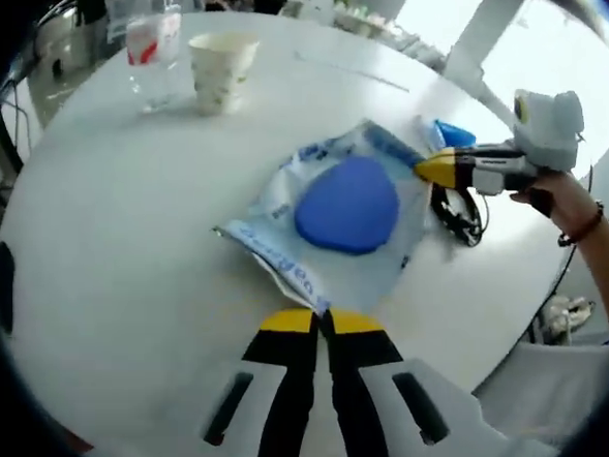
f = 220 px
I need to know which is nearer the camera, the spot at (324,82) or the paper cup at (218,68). The paper cup at (218,68).
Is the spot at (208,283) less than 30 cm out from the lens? Yep
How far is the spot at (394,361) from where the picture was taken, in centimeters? About 6.4 cm from the camera.
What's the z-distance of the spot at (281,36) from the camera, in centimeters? 40.8 cm.
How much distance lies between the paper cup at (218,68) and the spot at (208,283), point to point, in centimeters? I get 18.0 cm.
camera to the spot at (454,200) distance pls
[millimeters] Roughly 245 mm from the viewpoint.
